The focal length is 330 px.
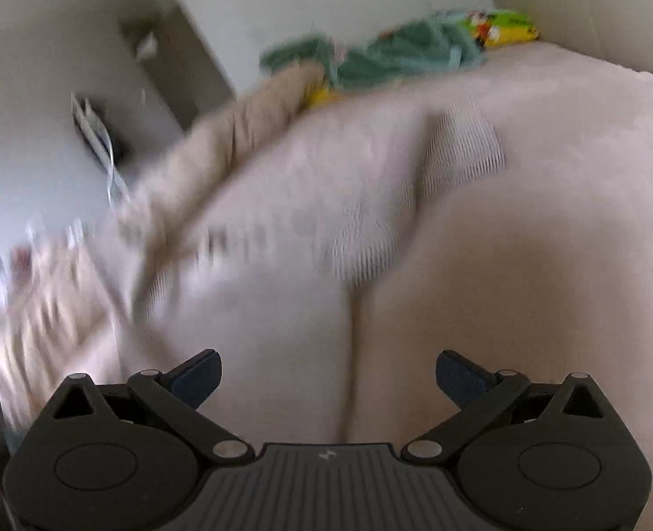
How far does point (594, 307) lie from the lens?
0.508 ft

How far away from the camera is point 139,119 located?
2563mm

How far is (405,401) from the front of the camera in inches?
7.09

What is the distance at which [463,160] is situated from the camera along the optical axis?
36.2 centimetres

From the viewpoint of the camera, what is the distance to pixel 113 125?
7.495 feet

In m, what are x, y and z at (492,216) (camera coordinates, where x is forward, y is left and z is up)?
(0.265, -0.146, 0.045)

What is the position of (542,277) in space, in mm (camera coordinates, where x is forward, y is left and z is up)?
(193, -149, -7)

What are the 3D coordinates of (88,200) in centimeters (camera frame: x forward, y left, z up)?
(202.7, 182.5, 51.9)

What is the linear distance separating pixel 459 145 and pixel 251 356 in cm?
35.9

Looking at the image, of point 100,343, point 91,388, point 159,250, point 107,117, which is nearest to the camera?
point 91,388

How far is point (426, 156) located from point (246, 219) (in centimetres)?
29.9

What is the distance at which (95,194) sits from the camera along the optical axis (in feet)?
6.846

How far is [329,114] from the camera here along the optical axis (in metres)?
0.900

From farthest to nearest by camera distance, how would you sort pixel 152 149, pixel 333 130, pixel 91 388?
pixel 152 149
pixel 333 130
pixel 91 388

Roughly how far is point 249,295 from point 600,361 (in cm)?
31.4

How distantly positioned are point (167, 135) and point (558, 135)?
3373 millimetres

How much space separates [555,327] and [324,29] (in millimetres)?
2472

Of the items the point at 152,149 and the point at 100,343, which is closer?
the point at 100,343

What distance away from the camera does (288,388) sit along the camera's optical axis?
218mm

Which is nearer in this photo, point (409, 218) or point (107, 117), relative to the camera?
point (409, 218)

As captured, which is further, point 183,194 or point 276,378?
point 183,194

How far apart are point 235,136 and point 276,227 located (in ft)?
1.912

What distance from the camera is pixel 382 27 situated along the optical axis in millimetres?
1840
